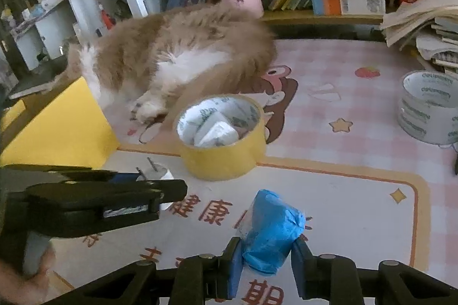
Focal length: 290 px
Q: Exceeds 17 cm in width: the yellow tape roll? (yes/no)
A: No.
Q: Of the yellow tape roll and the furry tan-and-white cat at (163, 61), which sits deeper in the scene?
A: The furry tan-and-white cat.
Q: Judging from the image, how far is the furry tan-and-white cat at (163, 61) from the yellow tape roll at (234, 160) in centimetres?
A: About 26.2 cm.
